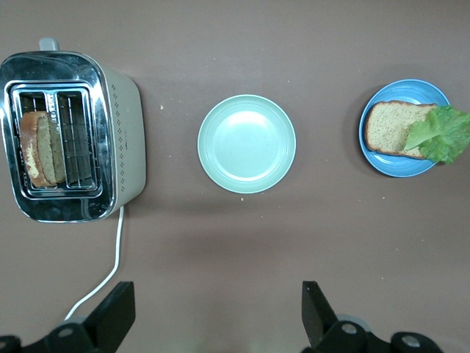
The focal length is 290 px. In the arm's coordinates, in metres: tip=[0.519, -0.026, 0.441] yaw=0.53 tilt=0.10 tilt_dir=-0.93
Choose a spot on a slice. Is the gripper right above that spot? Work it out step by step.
Slice: at (40, 137)
Where the gripper would land: (230, 169)
Error right in the image ≈ -0.248 m
Error up in the image ≈ 0.081 m
Image right, in the arm's axes = (cos(yaw), sin(yaw)) = (cos(0.53), sin(0.53)) = (0.863, 0.506)
Image up, in the arm's axes = (-sin(yaw), cos(yaw)) = (-0.506, 0.863)
Move = error right × image right + error up × image up = -0.248 × (0.863, 0.506) + 0.081 × (-0.506, 0.863) = (-0.255, -0.056) m
Target = tip + move = (0.519, -0.026) + (-0.255, -0.056) = (0.264, -0.082) m
Distance to move = √((-0.255)² + (-0.056)²) = 0.261 m
Lined up (within 0.02 m)? 0.261 ≥ 0.02, so no
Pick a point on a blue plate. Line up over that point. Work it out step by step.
Blue plate: at (247, 135)
Where the gripper would land: (230, 169)
Error right in the image ≈ 0.036 m
Error up in the image ≈ 0.070 m
Image right, in the arm's axes = (cos(yaw), sin(yaw)) = (cos(0.53), sin(0.53)) = (0.863, 0.506)
Image up, in the arm's axes = (-sin(yaw), cos(yaw)) = (-0.506, 0.863)
Move = error right × image right + error up × image up = 0.036 × (0.863, 0.506) + 0.070 × (-0.506, 0.863) = (-0.004, 0.079) m
Target = tip + move = (0.519, -0.026) + (-0.004, 0.079) = (0.515, 0.053) m
Distance to move = √((-0.004)² + 0.079²) = 0.079 m
Lined up before moving (within 0.02 m)? 0.079 ≥ 0.02, so no
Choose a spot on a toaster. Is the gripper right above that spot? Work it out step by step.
Toaster: at (92, 102)
Where the gripper would land: (230, 169)
Error right in the image ≈ -0.190 m
Error up in the image ≈ 0.127 m
Image right, in the arm's axes = (cos(yaw), sin(yaw)) = (cos(0.53), sin(0.53)) = (0.863, 0.506)
Image up, in the arm's axes = (-sin(yaw), cos(yaw)) = (-0.506, 0.863)
Move = error right × image right + error up × image up = -0.190 × (0.863, 0.506) + 0.127 × (-0.506, 0.863) = (-0.228, 0.013) m
Target = tip + move = (0.519, -0.026) + (-0.228, 0.013) = (0.291, -0.013) m
Distance to move = √((-0.228)² + 0.013²) = 0.228 m
Lined up (within 0.02 m)? 0.228 ≥ 0.02, so no
